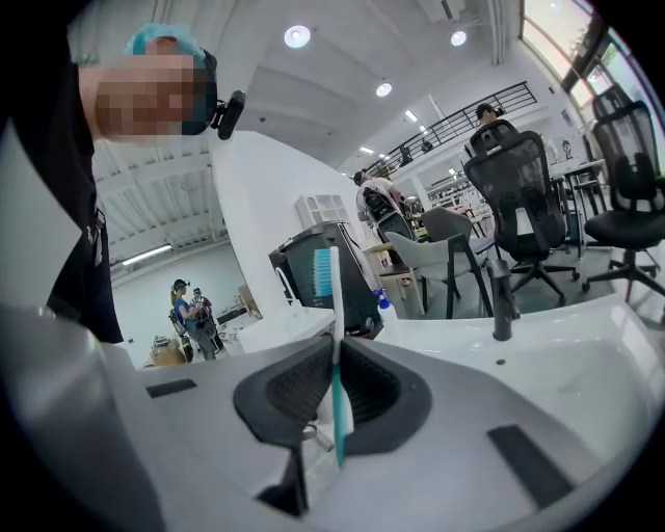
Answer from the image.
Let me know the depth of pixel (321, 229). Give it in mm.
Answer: roughly 1247 millimeters
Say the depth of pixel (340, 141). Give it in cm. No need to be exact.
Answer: roughly 554 centimeters
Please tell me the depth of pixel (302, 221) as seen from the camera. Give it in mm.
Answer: roughly 2697 millimeters
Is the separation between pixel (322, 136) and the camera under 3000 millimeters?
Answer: no
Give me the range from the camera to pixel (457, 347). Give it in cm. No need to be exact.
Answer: roughly 30 centimeters
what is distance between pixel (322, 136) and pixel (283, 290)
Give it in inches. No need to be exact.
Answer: roughly 257 inches
